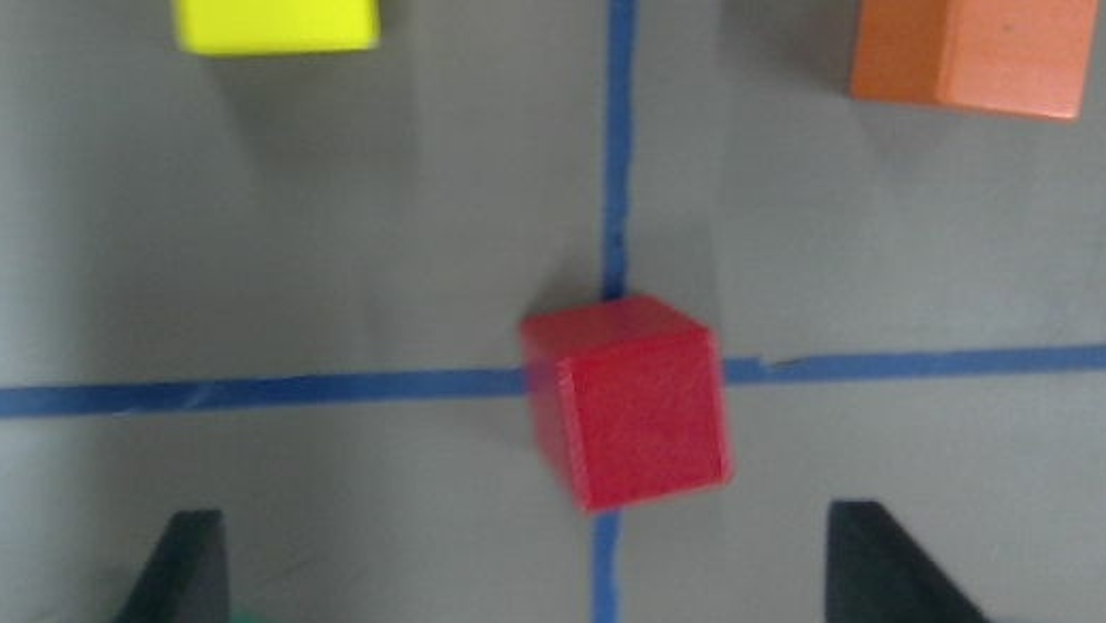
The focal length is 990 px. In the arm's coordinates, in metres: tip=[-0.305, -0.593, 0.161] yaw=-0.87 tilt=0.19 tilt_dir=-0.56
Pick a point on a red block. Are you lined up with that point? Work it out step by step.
Red block: at (628, 377)
Where the gripper would land: (395, 323)
Offset right in the picture ≈ 0.062 m
Offset up in the picture ≈ -0.009 m
Picture right, in the arm's axes = (cos(yaw), sin(yaw)) = (cos(-0.87), sin(-0.87)) = (0.645, -0.764)
Picture up, in the arm's axes = (-sin(yaw), cos(yaw)) = (0.764, 0.645)
Move = offset right × picture right + offset up × picture up = 0.062 × (0.645, -0.764) + (-0.009) × (0.764, 0.645) = (0.033, -0.053) m
Goal = tip + move = (-0.305, -0.593) + (0.033, -0.053) = (-0.272, -0.646) m
Distance to move = √(0.033² + (-0.053)²) = 0.062 m
Lined up (within 0.02 m)? 0.062 ≥ 0.02, so no
